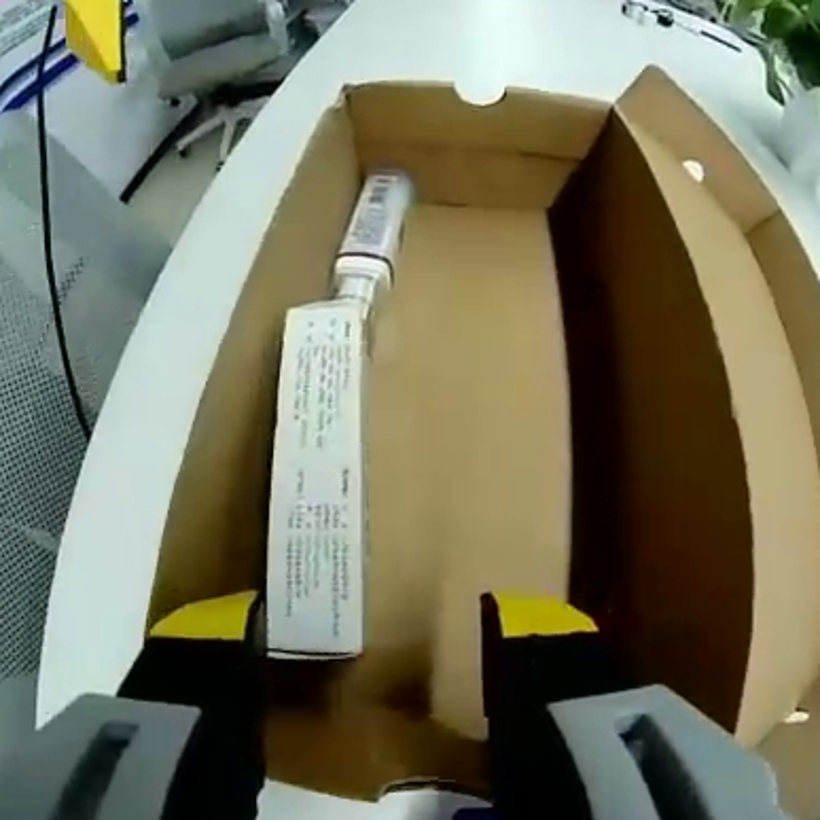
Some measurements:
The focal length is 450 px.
(1) Pushed sideways the long way to the frame's border, which border does the box located at (617, 410) hit, right or left?
Solution: Left
(2) Suppose the robot wants the box located at (617, 410) to leave its view as fast as possible. Should it rotate the camera left or right?
Solution: Left
